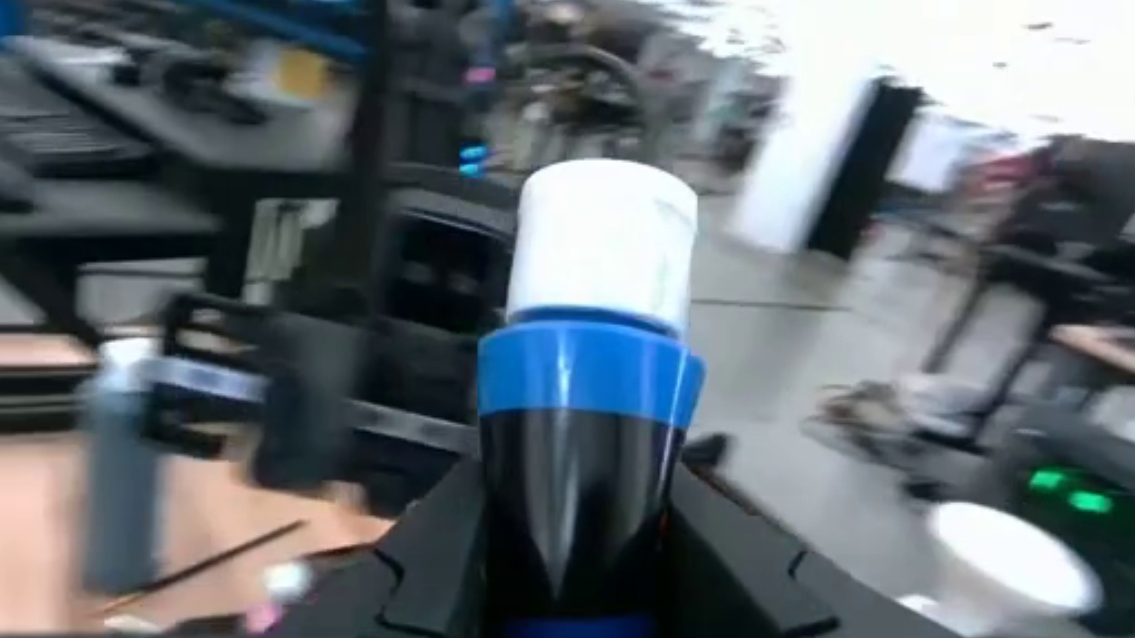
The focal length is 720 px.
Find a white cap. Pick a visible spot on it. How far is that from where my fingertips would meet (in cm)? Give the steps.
Where the fingertips would meet: pixel (564, 489), depth ≈ 10.9 cm
White cap: pixel (607, 238), depth ≈ 9.5 cm
Forward = object depth - fingertip depth = 9.5 - 10.9 = -1.4 cm
Right of the fingertips ≈ 0.4 cm
Down from the fingertips ≈ -3.5 cm
Total distance = sqrt(forward^2 + right^2 + down^2) = sqrt((-1.4)^2 + 0.4^2 + (-3.5)^2) = 3.8 cm
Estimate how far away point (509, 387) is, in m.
0.09
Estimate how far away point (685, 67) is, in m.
5.34
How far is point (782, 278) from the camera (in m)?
5.41
